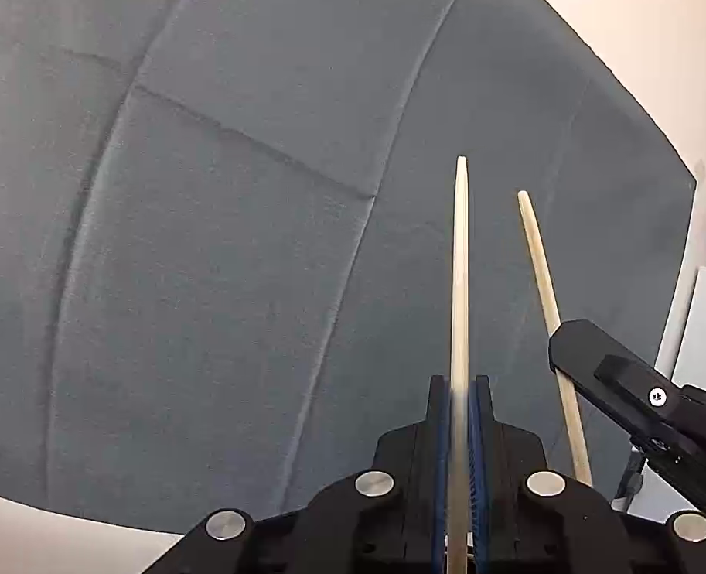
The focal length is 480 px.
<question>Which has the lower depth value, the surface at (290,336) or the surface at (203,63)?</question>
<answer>surface at (203,63)</answer>
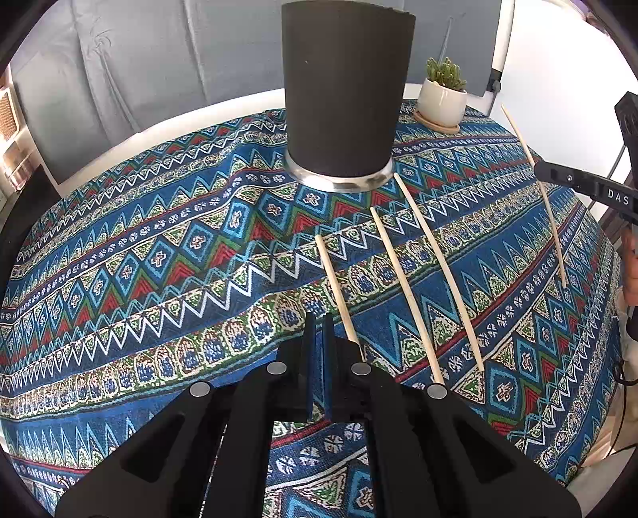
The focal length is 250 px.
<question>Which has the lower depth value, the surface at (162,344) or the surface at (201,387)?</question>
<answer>surface at (201,387)</answer>
